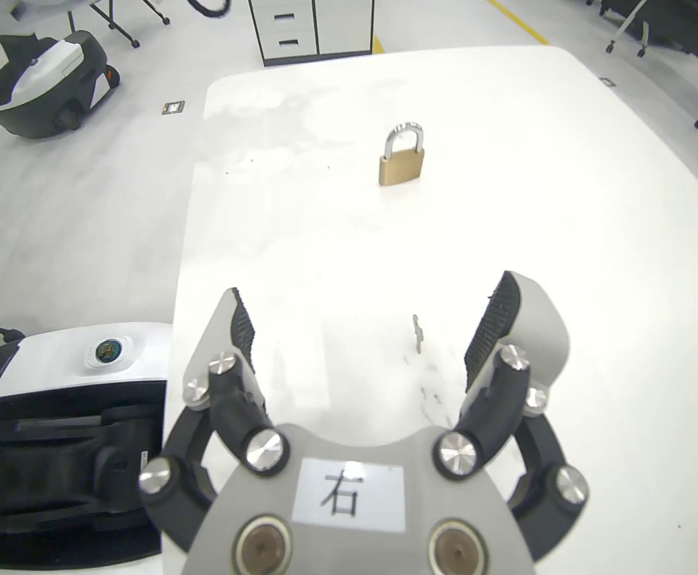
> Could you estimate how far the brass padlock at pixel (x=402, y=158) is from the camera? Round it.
Approx. 0.25 meters
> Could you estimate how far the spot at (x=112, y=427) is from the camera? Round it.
Approx. 0.52 meters
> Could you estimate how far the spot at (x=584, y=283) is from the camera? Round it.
Approx. 0.22 meters
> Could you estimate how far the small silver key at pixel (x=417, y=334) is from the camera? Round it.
Approx. 0.20 meters
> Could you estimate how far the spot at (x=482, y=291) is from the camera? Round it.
Approx. 0.22 meters
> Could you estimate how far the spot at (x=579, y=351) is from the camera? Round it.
Approx. 0.19 meters
